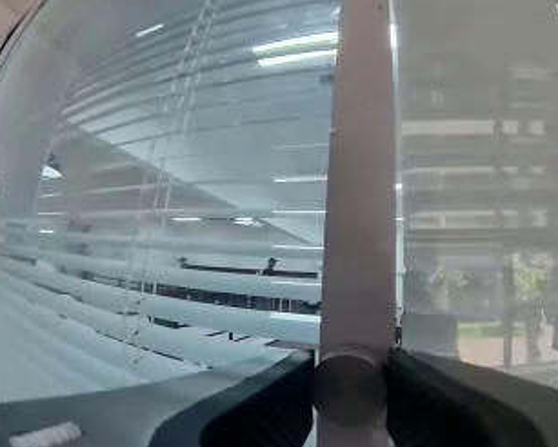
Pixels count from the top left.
Where along the depth axis is point <346, 293>, counting from the camera?
(A) 10.9 centimetres
(B) 20.6 centimetres
=> (A) 10.9 centimetres
Please report the distance between the lens and point <346, 406>.
(A) 9.8 centimetres
(B) 18.9 centimetres
=> (A) 9.8 centimetres
Taking depth into account, what's the distance between point <346, 406> and point <346, 293>?
(A) 1.3 centimetres
(B) 2.4 centimetres
(C) 4.7 centimetres
=> (C) 4.7 centimetres
What distance is point <353, 386> from the camera at?
(A) 20.0 centimetres
(B) 41.9 centimetres
(C) 9.6 centimetres
=> (C) 9.6 centimetres
How far is point <348, 384> from me, looking through this camera?
(A) 9.6 centimetres
(B) 16.6 centimetres
(C) 49.1 centimetres
(D) 28.5 centimetres
=> (A) 9.6 centimetres
dist point <353, 386> to point <348, 384>?
=> 0.2 centimetres
In this picture, how far from the camera is point <362, 420>?
(A) 16.1 centimetres
(B) 26.3 centimetres
(C) 9.8 centimetres
(D) 6.0 centimetres
=> (C) 9.8 centimetres
What's the z-distance of point <371, 373> from the camera?
(A) 9.4 centimetres
(B) 5.2 centimetres
=> (A) 9.4 centimetres
